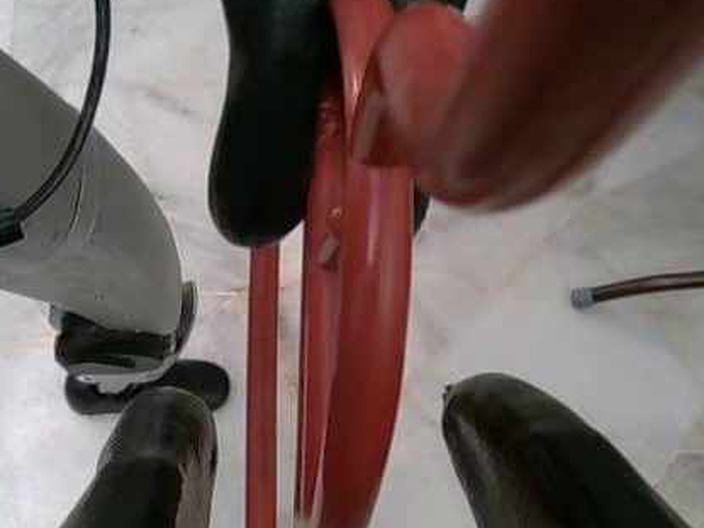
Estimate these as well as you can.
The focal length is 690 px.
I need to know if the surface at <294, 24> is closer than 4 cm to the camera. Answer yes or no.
No
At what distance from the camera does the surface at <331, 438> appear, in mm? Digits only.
84
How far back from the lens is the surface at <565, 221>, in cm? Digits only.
87.2
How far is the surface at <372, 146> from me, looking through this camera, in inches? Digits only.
2.9
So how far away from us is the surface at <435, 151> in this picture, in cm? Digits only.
7.3
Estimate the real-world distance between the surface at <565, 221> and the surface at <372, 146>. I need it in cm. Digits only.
83.8
